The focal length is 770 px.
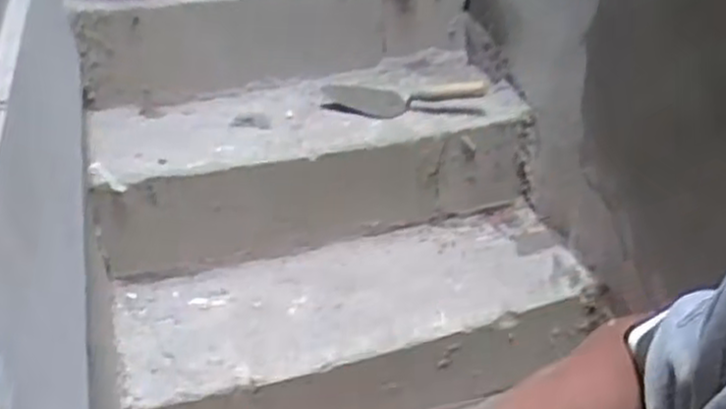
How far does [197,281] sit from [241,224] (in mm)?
126

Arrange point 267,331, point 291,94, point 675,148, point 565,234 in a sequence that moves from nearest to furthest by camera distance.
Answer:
1. point 675,148
2. point 267,331
3. point 565,234
4. point 291,94

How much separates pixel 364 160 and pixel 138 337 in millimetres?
501

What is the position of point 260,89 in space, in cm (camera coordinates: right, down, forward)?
(-20.8, -23.3, 157.0)

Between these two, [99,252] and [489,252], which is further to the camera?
[489,252]

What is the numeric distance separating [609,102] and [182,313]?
31.11 inches

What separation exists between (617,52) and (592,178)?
238mm

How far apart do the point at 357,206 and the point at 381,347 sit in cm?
30.9

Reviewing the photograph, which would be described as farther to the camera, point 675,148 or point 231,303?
point 231,303

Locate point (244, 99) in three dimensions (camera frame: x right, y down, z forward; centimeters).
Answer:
(-23.7, -20.9, 154.1)

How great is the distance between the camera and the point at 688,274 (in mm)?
1168

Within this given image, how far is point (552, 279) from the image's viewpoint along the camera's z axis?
138.6 cm

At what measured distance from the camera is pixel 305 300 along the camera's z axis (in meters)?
1.364

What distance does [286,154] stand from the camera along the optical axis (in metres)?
1.378

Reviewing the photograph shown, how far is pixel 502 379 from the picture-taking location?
137.7 centimetres

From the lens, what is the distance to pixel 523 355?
53.82 inches

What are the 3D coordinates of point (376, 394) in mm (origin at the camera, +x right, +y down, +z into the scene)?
(23, 319, 1289)

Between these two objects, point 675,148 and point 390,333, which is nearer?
point 675,148

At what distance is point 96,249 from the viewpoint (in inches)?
51.23

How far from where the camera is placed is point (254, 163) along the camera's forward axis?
1348 millimetres

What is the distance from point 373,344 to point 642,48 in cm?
61.1

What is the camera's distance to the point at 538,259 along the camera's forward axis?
1.466 meters

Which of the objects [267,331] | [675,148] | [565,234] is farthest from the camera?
[565,234]
